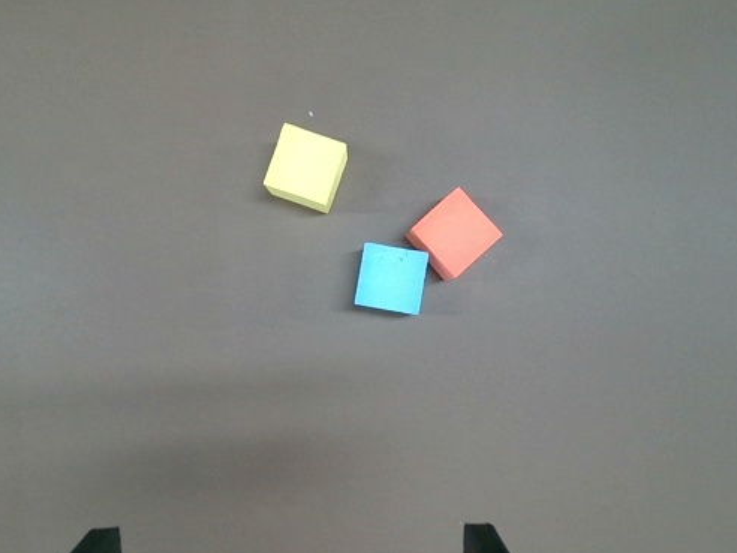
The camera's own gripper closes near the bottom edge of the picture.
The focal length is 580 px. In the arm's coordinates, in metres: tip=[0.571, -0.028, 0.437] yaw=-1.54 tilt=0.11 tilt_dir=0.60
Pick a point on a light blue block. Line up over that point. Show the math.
Light blue block: pixel (393, 270)
Where the gripper would land: (342, 371)
Error right in the picture ≈ 0.051 m
Error up in the picture ≈ 0.099 m
Picture right, in the arm's axes = (cos(yaw), sin(yaw)) = (cos(-1.54), sin(-1.54)) = (0.031, -1.000)
Picture up, in the arm's axes = (-sin(yaw), cos(yaw)) = (1.000, 0.031)
Move = error right · picture right + error up · picture up = 0.051 · (0.031, -1.000) + 0.099 · (1.000, 0.031) = (0.101, -0.048) m
Goal = tip + move = (0.571, -0.028) + (0.101, -0.048) = (0.672, -0.076) m
Length of the move = √(0.101² + (-0.048)²) = 0.112 m
Lined up before moving (within 0.02 m)? 0.112 ≥ 0.02, so no
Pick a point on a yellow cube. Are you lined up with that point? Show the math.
Yellow cube: pixel (306, 168)
Where the gripper would land: (342, 371)
Error right in the picture ≈ -0.028 m
Error up in the picture ≈ 0.195 m
Picture right, in the arm's axes = (cos(yaw), sin(yaw)) = (cos(-1.54), sin(-1.54)) = (0.031, -1.000)
Picture up, in the arm's axes = (-sin(yaw), cos(yaw)) = (1.000, 0.031)
Move = error right · picture right + error up · picture up = -0.028 · (0.031, -1.000) + 0.195 · (1.000, 0.031) = (0.194, 0.034) m
Goal = tip + move = (0.571, -0.028) + (0.194, 0.034) = (0.765, 0.006) m
Length of the move = √(0.194² + 0.034²) = 0.197 m
Lined up (within 0.02 m)? 0.197 ≥ 0.02, so no
